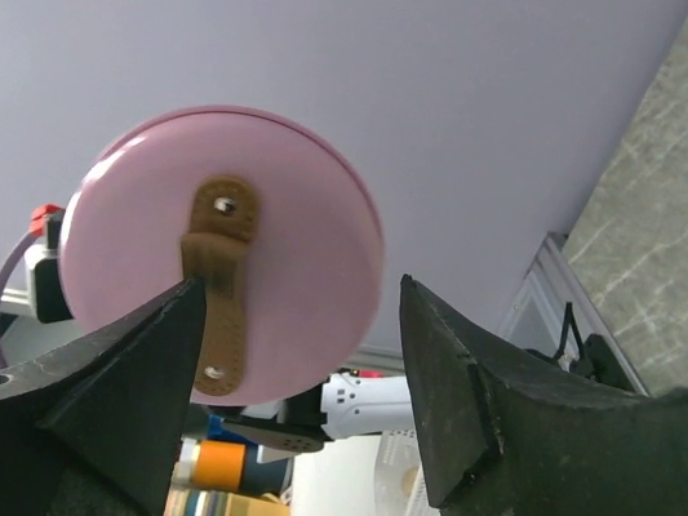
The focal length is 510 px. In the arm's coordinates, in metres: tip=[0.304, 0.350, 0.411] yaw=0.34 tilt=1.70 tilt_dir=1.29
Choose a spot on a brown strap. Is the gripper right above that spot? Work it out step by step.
Brown strap: at (214, 244)
Where the gripper would land: (300, 288)
Gap right in the image: about 0.008 m (measured in the arm's xy plane; from this camera angle, the point appears left of the landing spot)
Gap up in the image: about -0.001 m
Image right, in the arm's axes = (cos(yaw), sin(yaw)) = (cos(0.34), sin(0.34)) = (0.943, 0.333)
Image up, in the arm's axes = (-sin(yaw), cos(yaw)) = (-0.333, 0.943)
Move = gap right * image right + gap up * image up = 0.008 * (0.943, 0.333) + (-0.001) * (-0.333, 0.943) = (0.008, 0.002) m
Goal = tip + move = (0.304, 0.350) + (0.008, 0.002) = (0.312, 0.352) m
Length of the move = sqrt(0.008^2 + 0.002^2) = 0.008 m
Lined up (within 0.02 m)? 0.008 < 0.02, so yes
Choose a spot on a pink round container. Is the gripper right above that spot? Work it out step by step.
Pink round container: at (315, 257)
Where the gripper would land: (300, 288)
Gap right in the image: about 0.008 m
Gap up in the image: about 0.008 m
Image right, in the arm's axes = (cos(yaw), sin(yaw)) = (cos(0.34), sin(0.34)) = (0.943, 0.333)
Image up, in the arm's axes = (-sin(yaw), cos(yaw)) = (-0.333, 0.943)
Move = gap right * image right + gap up * image up = 0.008 * (0.943, 0.333) + 0.008 * (-0.333, 0.943) = (0.005, 0.010) m
Goal = tip + move = (0.304, 0.350) + (0.005, 0.010) = (0.309, 0.360) m
Length of the move = sqrt(0.005^2 + 0.010^2) = 0.011 m
Lined up (within 0.02 m)? 0.011 < 0.02, so yes
